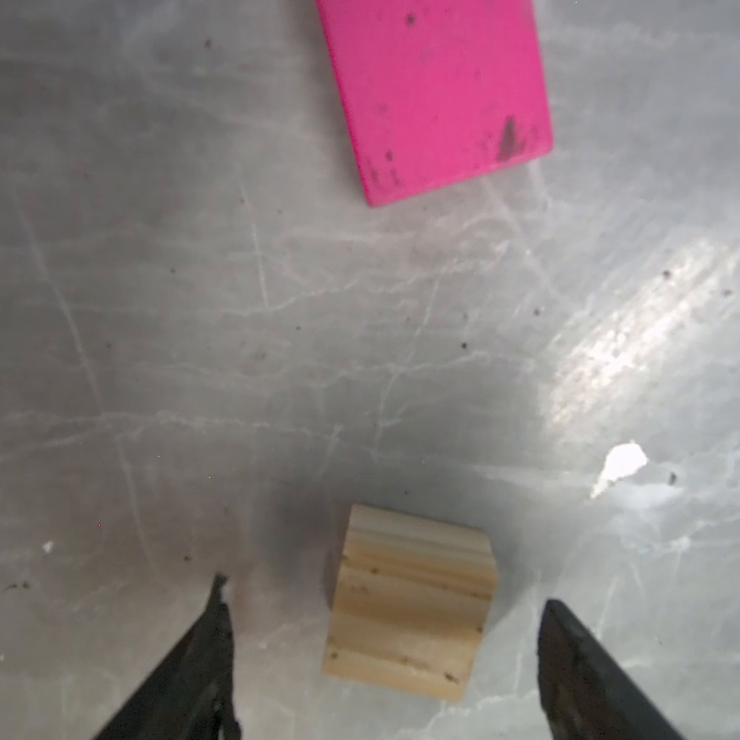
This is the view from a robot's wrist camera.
Q: Determine the physical width of the wood block seen at (415, 589).
A: 3.0 cm
Q: Which of the wood block seen at (415, 589) and the pink block seen at (425, 16) is at the greater distance from the camera?
A: the wood block
